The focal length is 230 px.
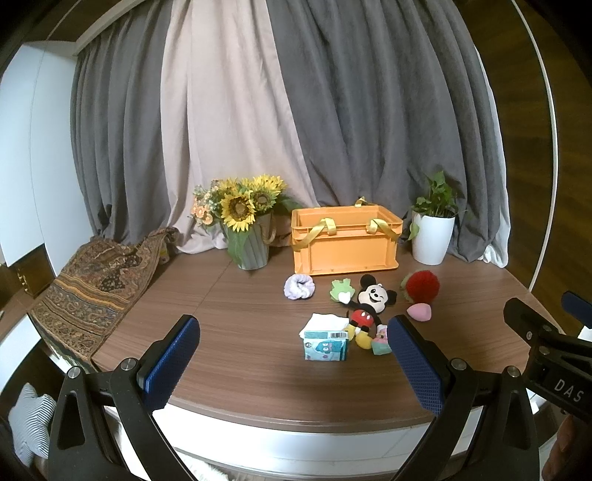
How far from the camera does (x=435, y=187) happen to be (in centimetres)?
56.7

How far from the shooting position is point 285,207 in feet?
2.25

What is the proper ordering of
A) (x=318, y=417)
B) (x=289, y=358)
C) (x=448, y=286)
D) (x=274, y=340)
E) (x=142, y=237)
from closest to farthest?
(x=318, y=417)
(x=289, y=358)
(x=274, y=340)
(x=448, y=286)
(x=142, y=237)

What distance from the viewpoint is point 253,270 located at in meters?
0.67

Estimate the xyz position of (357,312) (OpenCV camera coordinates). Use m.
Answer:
(0.118, 0.112, 0.402)

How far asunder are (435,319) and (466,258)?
341 millimetres

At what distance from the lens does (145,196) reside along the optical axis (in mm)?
737

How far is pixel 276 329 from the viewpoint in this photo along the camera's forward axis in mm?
433

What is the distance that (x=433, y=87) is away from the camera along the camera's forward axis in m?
0.45

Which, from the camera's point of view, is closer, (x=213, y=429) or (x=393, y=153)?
(x=213, y=429)

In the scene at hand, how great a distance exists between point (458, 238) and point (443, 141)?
1.086 ft

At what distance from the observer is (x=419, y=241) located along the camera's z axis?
23.33 inches

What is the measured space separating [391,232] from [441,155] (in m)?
0.32

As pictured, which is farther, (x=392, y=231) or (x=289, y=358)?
(x=392, y=231)

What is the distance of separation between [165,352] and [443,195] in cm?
65.2

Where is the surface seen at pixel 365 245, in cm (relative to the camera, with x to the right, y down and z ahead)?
(18.4, -1.6, 56.8)

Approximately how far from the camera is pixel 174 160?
26.62 inches
